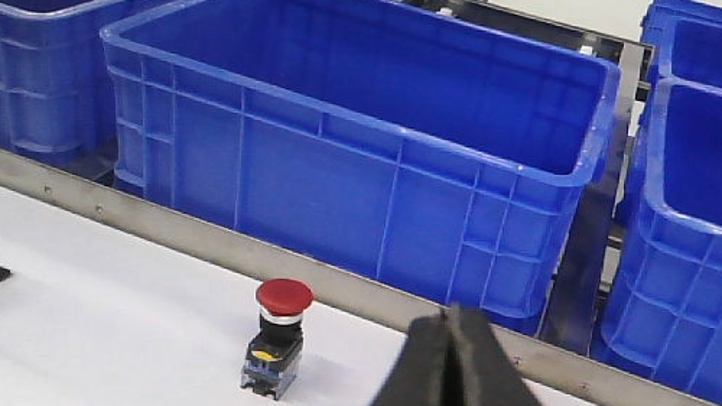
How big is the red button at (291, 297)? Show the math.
Actual size ≈ 3.8 cm
Endpoints: (256, 297), (312, 297)
Size in pixels = 312 - 256 = 56 px
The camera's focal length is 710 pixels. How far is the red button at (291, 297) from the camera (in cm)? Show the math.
Depth = focal length * actual size / size in pixels = 710 * 3.8 / 56 = 48.2 cm
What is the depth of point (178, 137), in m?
0.62
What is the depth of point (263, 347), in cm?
48.7
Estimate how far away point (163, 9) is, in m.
0.68
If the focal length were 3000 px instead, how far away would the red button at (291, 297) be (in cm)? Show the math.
Depth = focal length * actual size / size in pixels = 3000 * 3.8 / 56 = 203.6 cm
